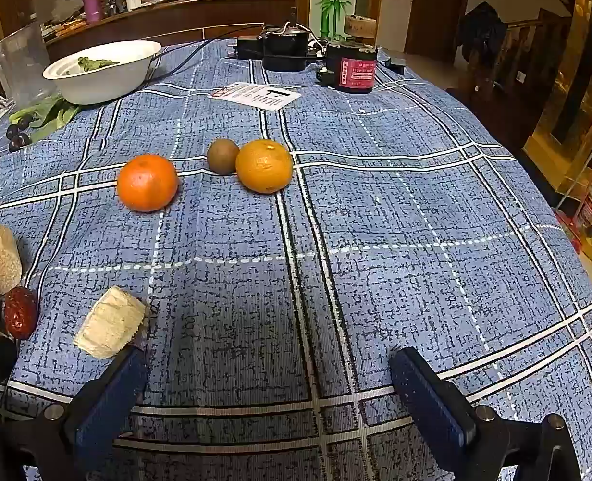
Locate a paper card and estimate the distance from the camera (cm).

x=257, y=96, 27 centimetres

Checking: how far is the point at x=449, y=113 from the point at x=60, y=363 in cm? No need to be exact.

Straight line: 35 centimetres.

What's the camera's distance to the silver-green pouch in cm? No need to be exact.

I'd need a view that shows the silver-green pouch, and this one doesn't.

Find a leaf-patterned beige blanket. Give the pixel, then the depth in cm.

I'd need a view that shows the leaf-patterned beige blanket, and this one doesn't.

